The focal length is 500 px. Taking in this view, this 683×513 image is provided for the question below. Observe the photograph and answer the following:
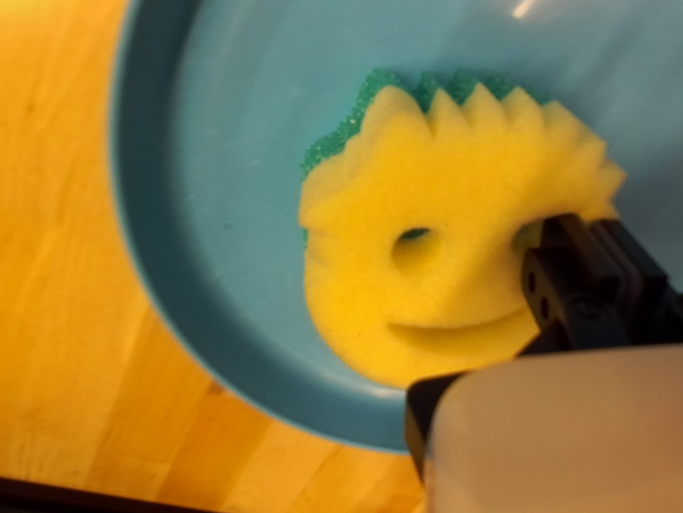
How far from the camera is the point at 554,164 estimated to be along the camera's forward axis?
0.133 m

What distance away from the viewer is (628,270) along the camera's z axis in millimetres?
116

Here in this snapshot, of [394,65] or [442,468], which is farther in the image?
[394,65]

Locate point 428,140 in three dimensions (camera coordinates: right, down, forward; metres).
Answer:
(0.022, -0.029, 0.127)

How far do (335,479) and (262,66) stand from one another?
219mm

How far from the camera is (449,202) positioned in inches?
5.37

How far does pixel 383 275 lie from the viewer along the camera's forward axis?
14.7 cm

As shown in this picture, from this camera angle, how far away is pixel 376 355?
0.162 metres

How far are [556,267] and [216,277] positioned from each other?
118 millimetres

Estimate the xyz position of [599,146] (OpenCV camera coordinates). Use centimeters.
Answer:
(7.1, -3.0, 13.3)

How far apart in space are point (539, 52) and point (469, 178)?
5.1 centimetres

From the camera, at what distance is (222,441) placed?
251 mm

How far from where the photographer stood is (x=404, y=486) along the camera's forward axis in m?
0.283

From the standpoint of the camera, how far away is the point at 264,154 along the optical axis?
164 mm

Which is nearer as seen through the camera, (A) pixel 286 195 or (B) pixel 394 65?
(B) pixel 394 65

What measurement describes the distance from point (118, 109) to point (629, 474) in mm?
133

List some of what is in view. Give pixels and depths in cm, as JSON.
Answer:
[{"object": "blue plate", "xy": [144, 217], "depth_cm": 15.7}, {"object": "yellow sponge", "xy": [454, 189], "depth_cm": 13.4}]

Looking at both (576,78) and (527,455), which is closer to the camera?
(527,455)
